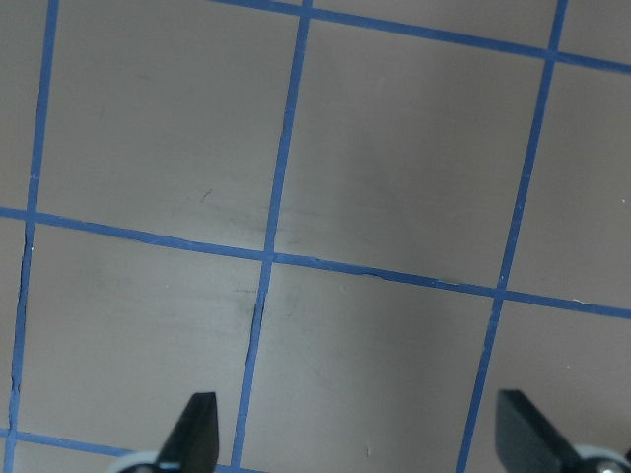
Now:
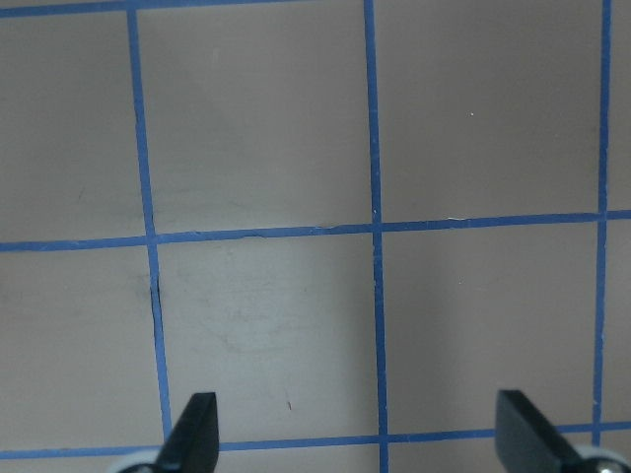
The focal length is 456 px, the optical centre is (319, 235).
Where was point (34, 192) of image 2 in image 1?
[157, 182]
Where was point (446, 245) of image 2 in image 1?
[564, 326]
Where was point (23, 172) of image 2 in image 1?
[151, 159]
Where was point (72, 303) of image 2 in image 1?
[170, 303]
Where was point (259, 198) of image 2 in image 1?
[389, 238]
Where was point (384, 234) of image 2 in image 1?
[505, 301]
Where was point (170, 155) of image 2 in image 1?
[308, 175]
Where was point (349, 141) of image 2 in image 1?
[494, 201]
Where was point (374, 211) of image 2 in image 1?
[501, 276]
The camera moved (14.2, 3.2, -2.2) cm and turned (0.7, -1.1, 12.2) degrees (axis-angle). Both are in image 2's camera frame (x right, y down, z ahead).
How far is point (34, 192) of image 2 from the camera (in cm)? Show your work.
Same point in image 1: (157, 182)
Lens distortion: small
With the camera's turn undone = (157, 182) rotated by (-0.7, 1.1, -12.2) degrees = (160, 222)
Parallax in x = 160 - 34 = 126 px
Pixels from centre = 160 - 319 = -159 px
Depth = (focal length * move right - pixels from centre * move ahead) / parallax = (456 * 14.2 - (-159) * (-2.2)) / 126 = (6475.2 - 349.8) / 126 = 6125.4 / 126 = 48.6 cm
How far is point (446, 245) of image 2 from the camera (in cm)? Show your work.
Same point in image 1: (564, 326)
Lens distortion: small
With the camera's turn undone = (564, 326) rotated by (-0.7, 1.1, -12.2) degrees = (590, 277)
Parallax in x = 590 - 446 = 144 px
Pixels from centre = 590 - 319 = 271 px
Depth = (focal length * move right - pixels from centre * move ahead) / parallax = (456 * 14.2 - 271 * (-2.2)) / 144 = (6475.2 - (-596.2)) / 144 = 7071.4 / 144 = 49.1 cm
